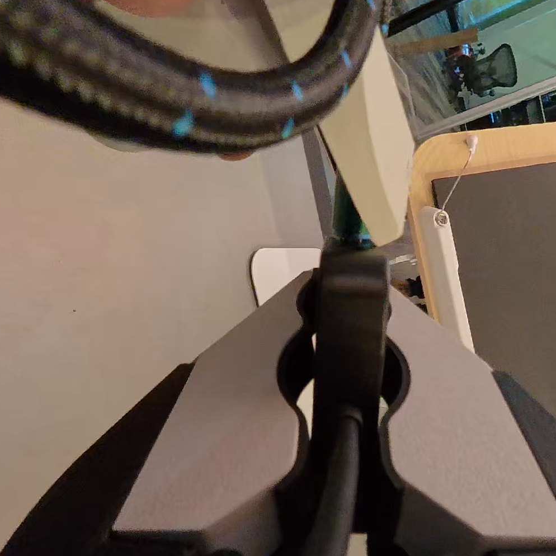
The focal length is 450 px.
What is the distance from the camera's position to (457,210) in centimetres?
38.0

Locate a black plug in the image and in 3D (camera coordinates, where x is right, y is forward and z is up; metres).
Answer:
(350, 328), at (0.014, 0.083, -0.010)

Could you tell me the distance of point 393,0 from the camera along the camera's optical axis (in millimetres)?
3608

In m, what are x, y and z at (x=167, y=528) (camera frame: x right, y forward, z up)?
(-0.015, 0.063, -0.036)

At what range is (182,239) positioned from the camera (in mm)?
376

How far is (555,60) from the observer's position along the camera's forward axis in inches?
183.29

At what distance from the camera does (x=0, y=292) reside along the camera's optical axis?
25.7 cm

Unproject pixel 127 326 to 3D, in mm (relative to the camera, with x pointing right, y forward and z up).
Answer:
(-95, 312, -35)

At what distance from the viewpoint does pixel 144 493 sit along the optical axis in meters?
0.069

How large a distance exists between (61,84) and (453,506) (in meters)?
0.068

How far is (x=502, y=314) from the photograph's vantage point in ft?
1.236

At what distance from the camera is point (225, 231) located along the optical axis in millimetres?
422
